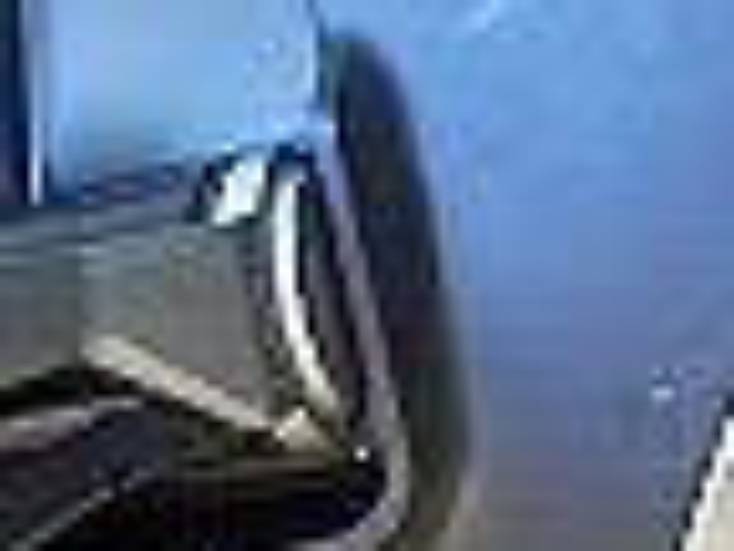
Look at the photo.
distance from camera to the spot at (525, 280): 40.2 centimetres
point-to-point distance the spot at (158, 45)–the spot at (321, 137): 17.2 centimetres
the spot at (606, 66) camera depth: 39.9 centimetres
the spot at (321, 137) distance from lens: 39.2 centimetres
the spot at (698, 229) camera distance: 38.5 centimetres
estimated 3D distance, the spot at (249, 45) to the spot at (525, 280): 20.0 centimetres
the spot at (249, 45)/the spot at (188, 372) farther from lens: the spot at (249, 45)
